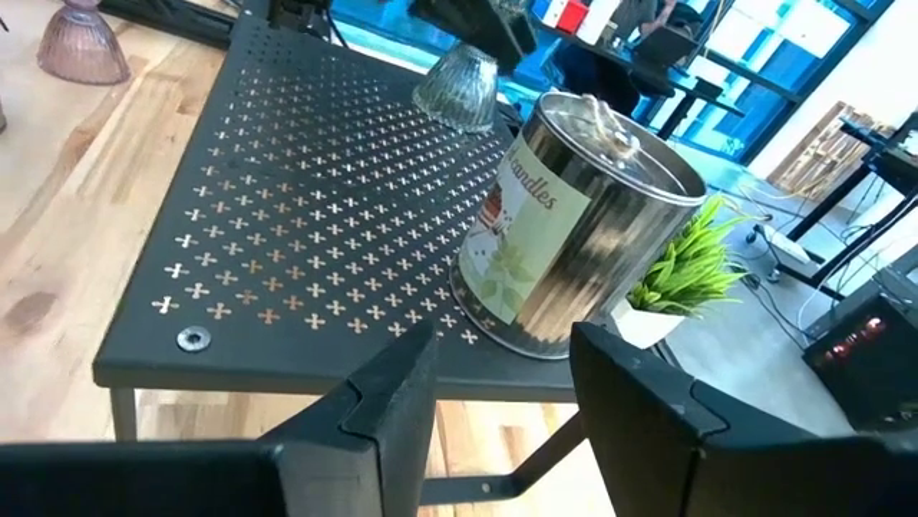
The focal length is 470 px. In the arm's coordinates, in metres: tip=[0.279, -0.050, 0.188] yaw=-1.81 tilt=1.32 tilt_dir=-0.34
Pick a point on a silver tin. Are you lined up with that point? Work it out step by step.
Silver tin: at (646, 193)
Where the gripper would land if lowered vertically: (422, 478)
Error right in the image: about 0.044 m
Error up in the image: about 0.060 m
Image right, in the arm's axes = (cos(yaw), sin(yaw)) = (cos(-1.81), sin(-1.81)) = (-0.237, -0.972)
Image up, in the arm's axes = (-sin(yaw), cos(yaw)) = (0.972, -0.237)
Move = error right * image right + error up * image up = 0.044 * (-0.237, -0.972) + 0.060 * (0.972, -0.237) = (0.048, -0.057) m
Target = tip + move = (0.279, -0.050) + (0.048, -0.057) = (0.327, -0.107) m
Distance to move = sqrt(0.048^2 + (-0.057)^2) = 0.075 m
Lined up (within 0.02 m)? 0.075 >= 0.02, so no
